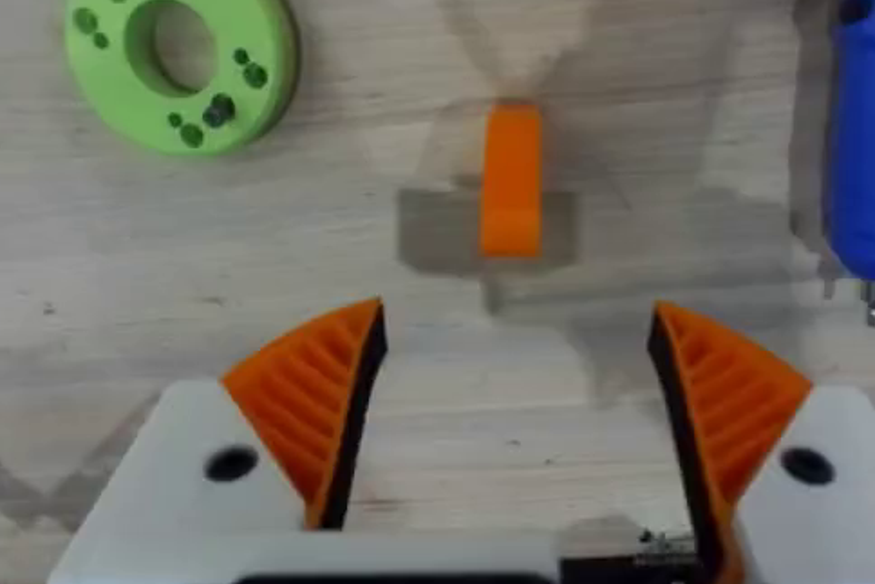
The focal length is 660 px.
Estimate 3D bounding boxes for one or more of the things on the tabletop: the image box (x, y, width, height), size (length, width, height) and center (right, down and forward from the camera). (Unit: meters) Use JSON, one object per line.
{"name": "orange block", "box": [479, 103, 63, 156], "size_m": [0.043, 0.019, 0.086], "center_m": [0.029, -0.047, 0.248]}

